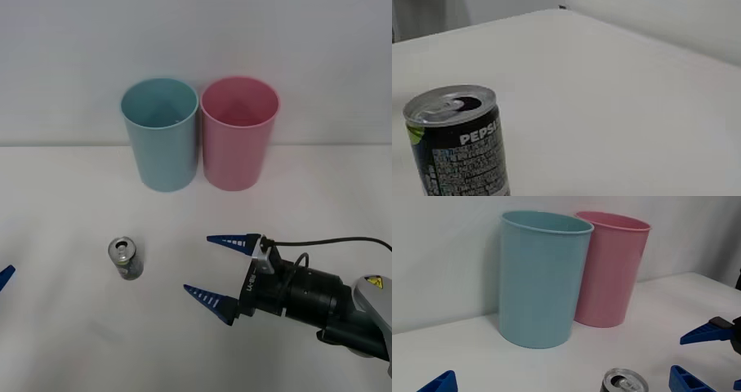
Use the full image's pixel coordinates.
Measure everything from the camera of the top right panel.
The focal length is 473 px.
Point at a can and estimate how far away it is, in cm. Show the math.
Pixel: (463, 176)
Edges: (423, 189), (506, 168)
Span in pixels = sqrt((506 - 423)^2 + (189 - 168)^2) = 86 px
True span ≈ 4.9 cm
Distance from the camera = focal length * true span / span in pixels = 473 * 4.9 / 86 = 27.0 cm
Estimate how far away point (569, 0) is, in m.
0.864
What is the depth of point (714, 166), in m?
0.361
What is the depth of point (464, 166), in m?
0.254
